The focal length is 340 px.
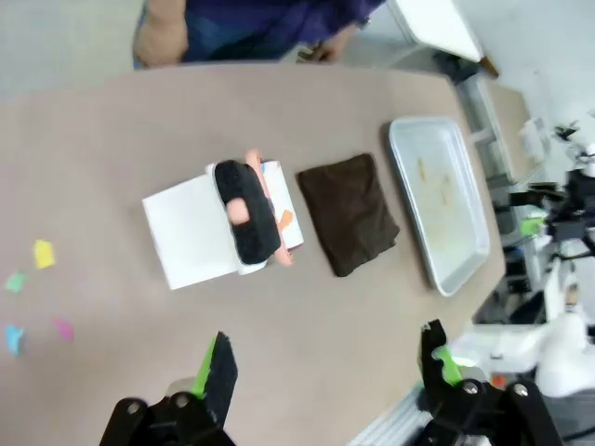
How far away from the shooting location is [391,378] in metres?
0.522

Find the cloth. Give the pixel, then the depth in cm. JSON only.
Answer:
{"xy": [350, 210], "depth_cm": 50.4}

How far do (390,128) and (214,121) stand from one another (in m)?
0.330

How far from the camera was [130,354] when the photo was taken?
1.005 feet

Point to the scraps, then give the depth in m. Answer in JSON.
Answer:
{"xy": [42, 254], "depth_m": 0.269}

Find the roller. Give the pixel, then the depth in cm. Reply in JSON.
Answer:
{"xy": [246, 209], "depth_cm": 24.7}

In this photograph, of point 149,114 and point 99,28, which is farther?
point 99,28

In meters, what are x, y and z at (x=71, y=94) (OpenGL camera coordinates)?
(-0.257, 0.152, -0.301)

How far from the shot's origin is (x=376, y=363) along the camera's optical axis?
19.91 inches

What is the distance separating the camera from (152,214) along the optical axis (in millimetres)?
338

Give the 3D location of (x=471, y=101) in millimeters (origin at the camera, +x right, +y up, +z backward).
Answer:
(1809, 1312, -3017)

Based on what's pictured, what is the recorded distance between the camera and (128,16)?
1.103 metres

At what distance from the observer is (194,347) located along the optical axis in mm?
348

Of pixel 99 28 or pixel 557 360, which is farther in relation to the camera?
pixel 99 28

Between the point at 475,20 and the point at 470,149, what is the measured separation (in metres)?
3.280

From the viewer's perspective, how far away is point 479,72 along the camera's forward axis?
9.427 ft

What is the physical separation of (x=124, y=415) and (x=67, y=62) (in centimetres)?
135.9

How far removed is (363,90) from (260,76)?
0.756 ft

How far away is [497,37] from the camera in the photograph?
2.787 m

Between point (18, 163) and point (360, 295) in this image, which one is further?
point (360, 295)
